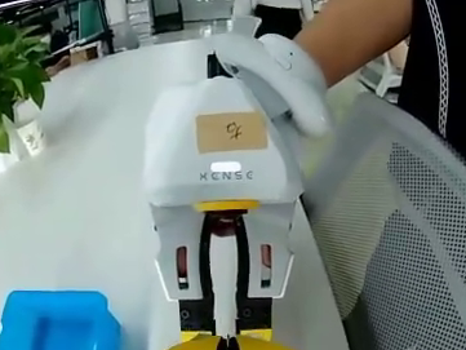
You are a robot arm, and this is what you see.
the tan sticker @ (222, 131) depth estimate (cm) ... 10
